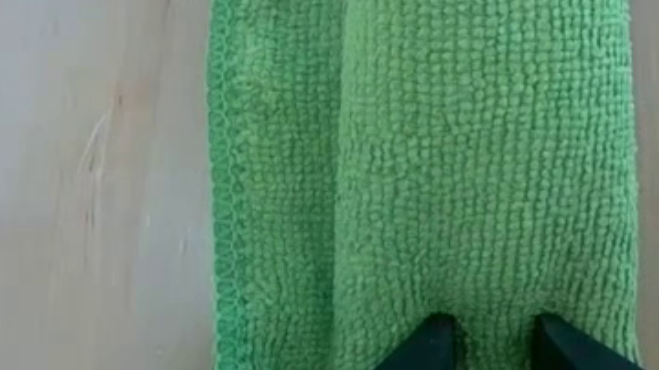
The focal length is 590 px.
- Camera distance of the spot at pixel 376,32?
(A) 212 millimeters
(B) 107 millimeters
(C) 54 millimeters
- B
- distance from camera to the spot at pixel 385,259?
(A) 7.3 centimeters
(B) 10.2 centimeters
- B
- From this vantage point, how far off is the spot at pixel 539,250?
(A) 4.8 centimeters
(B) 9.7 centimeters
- B
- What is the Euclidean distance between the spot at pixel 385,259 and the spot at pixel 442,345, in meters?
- 0.020 meters
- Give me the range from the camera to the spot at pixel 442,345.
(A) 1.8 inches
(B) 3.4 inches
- B
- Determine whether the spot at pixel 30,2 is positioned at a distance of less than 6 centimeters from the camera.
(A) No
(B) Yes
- A
